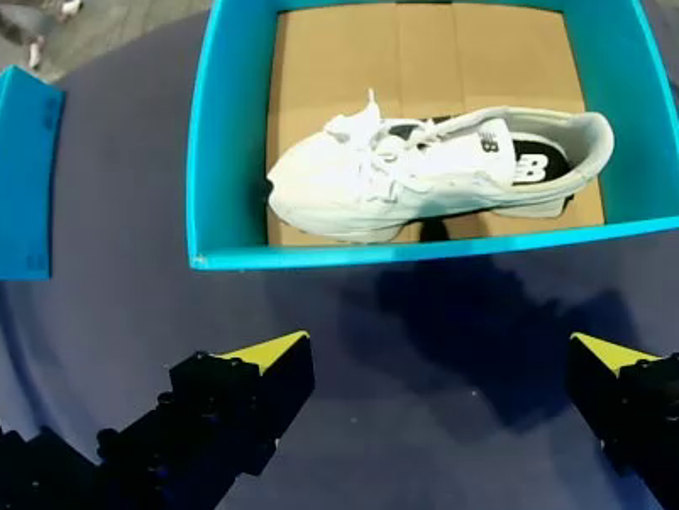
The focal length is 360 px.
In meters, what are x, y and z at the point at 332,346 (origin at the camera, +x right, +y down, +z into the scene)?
(-0.010, 0.092, 0.354)

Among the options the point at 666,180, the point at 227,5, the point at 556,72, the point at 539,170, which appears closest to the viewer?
the point at 666,180

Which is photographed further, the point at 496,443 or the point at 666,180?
the point at 496,443

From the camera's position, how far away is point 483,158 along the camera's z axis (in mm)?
226

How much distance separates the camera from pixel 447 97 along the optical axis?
1.067ft

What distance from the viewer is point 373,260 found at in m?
0.208

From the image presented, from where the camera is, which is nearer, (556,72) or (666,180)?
(666,180)

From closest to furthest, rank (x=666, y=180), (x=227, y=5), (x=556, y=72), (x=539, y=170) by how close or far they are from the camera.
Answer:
1. (x=666, y=180)
2. (x=227, y=5)
3. (x=539, y=170)
4. (x=556, y=72)

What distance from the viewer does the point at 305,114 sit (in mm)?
351

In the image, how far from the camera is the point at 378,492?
0.350m

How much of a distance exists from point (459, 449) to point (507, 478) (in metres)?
0.077

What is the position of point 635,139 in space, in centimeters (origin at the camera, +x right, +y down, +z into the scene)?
(25.6, -9.8, 22.1)

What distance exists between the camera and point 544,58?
30.4 cm

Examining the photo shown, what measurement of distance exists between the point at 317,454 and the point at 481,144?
358 millimetres

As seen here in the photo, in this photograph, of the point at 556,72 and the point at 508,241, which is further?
the point at 556,72

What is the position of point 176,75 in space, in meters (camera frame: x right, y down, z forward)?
(-0.229, -0.216, 0.391)

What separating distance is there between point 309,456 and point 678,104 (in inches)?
25.33

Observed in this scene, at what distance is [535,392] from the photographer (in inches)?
12.52

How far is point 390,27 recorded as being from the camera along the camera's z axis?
335 mm

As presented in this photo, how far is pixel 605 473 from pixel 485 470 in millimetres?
173

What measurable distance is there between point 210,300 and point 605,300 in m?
0.429

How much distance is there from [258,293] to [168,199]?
0.158 m

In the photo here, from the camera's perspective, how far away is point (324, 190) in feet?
0.913
